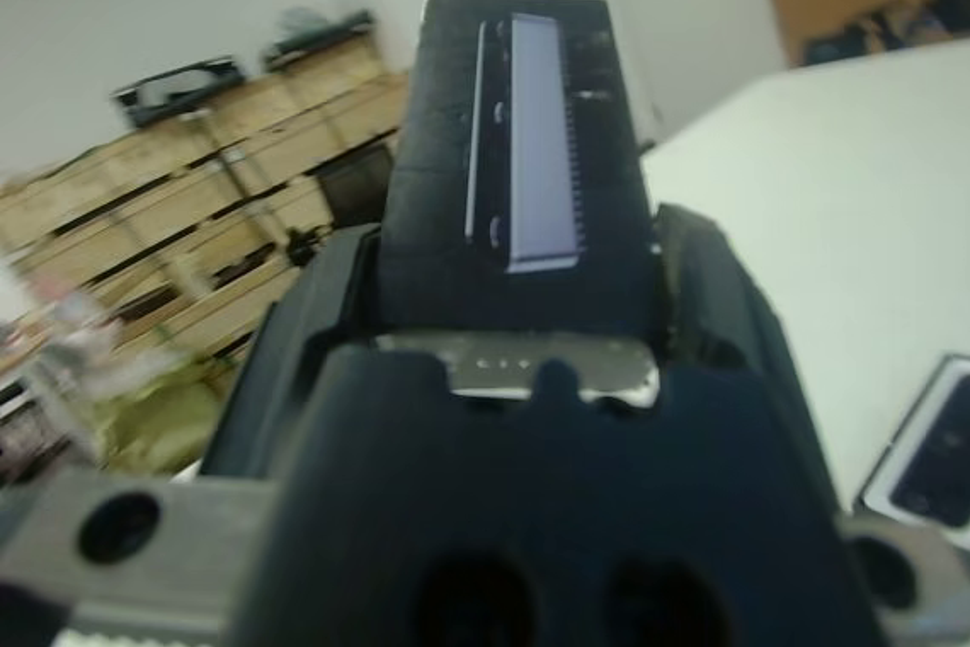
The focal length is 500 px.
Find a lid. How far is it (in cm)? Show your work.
Location: (519, 138)
Edges: (397, 157), (638, 170)
Size in pixels = √((638 − 397)² + (170 − 157)²) = 241 px
Real size ≈ 5.1 cm
Distance from the camera = focal length × real size ÷ size in pixels = 500 × 5.1 ÷ 241 = 10.6 cm
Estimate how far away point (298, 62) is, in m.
2.28
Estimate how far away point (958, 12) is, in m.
1.19
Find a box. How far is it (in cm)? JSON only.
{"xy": [964, 446], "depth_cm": 20.5}
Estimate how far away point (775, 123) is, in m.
0.70
